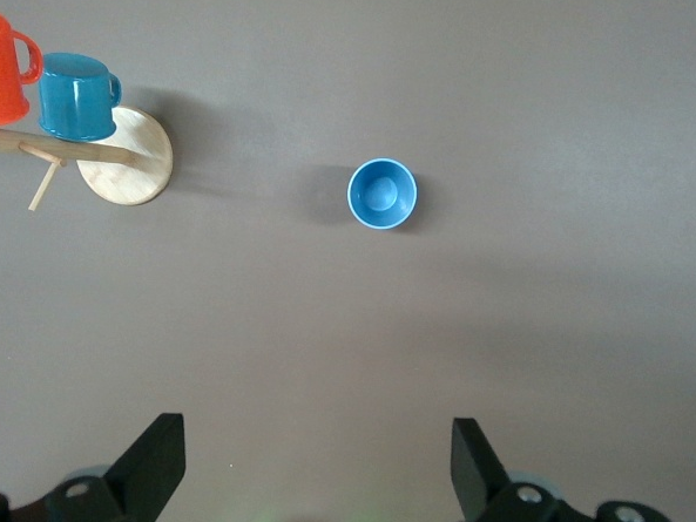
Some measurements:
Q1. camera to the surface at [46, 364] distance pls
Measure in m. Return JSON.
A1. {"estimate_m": 0.683}

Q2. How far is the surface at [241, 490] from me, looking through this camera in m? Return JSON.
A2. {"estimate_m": 0.705}

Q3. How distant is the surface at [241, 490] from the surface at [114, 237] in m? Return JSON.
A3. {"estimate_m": 0.433}

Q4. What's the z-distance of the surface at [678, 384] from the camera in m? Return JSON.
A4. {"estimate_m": 0.649}

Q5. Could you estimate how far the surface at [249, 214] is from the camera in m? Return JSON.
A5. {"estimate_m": 0.634}

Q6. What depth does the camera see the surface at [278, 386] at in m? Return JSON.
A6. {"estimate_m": 0.674}

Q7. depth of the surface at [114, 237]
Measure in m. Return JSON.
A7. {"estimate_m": 0.647}

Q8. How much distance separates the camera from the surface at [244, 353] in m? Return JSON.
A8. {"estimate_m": 0.668}

